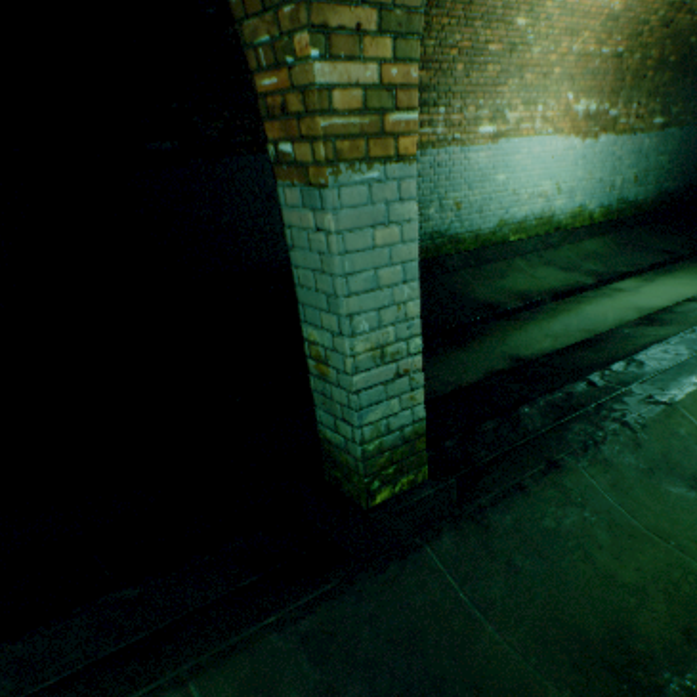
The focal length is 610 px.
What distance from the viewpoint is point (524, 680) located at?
2559 mm

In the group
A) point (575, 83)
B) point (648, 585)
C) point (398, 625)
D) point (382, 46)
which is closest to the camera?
point (382, 46)

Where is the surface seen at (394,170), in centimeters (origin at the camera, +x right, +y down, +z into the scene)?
(22, -77, 274)

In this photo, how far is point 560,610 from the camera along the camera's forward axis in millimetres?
2890

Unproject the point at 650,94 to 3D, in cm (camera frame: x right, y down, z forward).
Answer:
(598, -497, 1163)

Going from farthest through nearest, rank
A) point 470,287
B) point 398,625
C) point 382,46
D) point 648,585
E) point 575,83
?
point 575,83, point 470,287, point 648,585, point 398,625, point 382,46

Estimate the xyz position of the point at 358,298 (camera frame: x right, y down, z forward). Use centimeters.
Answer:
(7, -21, 279)

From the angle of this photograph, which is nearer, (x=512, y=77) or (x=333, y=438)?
(x=333, y=438)

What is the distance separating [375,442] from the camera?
3.03m

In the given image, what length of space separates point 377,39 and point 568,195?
31.2 ft

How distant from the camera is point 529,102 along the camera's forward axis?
9.91m

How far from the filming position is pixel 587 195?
11.3 metres

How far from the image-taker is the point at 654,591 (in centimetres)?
296

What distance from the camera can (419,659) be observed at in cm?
265

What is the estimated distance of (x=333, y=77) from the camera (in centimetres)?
247

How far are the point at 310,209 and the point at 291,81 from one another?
50 centimetres

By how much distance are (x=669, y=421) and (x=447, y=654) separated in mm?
2575

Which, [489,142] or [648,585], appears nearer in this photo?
[648,585]

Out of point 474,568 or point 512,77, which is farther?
point 512,77

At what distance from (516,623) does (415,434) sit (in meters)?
1.07

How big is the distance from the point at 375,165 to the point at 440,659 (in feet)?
7.26

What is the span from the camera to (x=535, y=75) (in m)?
9.76

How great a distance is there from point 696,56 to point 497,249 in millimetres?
6418
